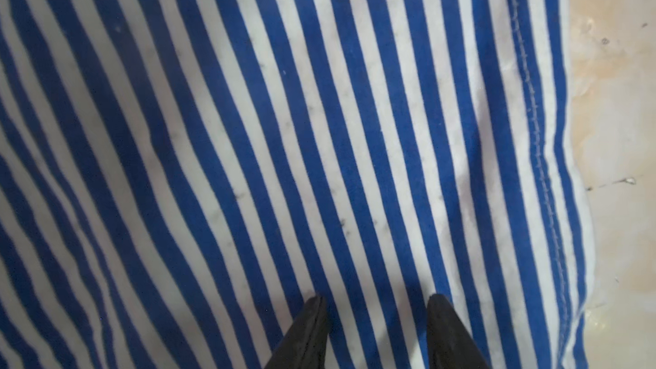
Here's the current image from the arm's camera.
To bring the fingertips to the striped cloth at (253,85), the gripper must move 3.3 centimeters to the left, 6.4 centimeters up and 2.1 centimeters forward.
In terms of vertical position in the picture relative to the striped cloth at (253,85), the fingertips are further down.
